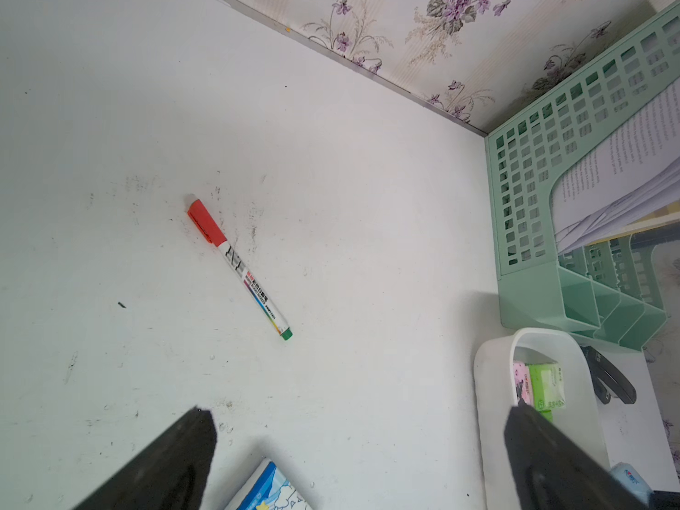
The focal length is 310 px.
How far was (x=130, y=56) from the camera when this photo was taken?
0.304m

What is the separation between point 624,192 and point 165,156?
1.565 feet

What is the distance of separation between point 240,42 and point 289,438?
396 mm

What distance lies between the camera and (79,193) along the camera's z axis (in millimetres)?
259

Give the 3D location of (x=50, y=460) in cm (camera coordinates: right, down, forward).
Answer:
(-18.3, 12.3, 21.6)

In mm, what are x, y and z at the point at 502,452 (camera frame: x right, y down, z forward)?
(182, 205, 338)

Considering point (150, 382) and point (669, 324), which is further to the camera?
point (669, 324)

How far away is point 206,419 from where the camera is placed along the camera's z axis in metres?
0.097

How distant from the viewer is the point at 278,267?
31.3 centimetres

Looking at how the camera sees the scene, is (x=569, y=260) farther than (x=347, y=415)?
Yes

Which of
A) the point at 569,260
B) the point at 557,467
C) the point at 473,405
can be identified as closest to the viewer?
the point at 557,467

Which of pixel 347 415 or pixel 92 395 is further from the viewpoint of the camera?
pixel 347 415

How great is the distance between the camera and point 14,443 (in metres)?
0.211

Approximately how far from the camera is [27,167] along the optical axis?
249mm

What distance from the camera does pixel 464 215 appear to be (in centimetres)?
46.4

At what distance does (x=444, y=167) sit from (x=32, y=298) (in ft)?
1.545

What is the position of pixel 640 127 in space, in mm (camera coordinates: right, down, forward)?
(346, -138, 327)

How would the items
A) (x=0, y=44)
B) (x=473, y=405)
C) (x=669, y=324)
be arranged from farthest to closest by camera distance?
1. (x=669, y=324)
2. (x=473, y=405)
3. (x=0, y=44)

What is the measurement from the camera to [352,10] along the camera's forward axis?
40.5 cm

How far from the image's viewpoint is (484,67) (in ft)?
1.546

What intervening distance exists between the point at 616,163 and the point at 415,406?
354mm

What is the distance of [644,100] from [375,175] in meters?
0.329
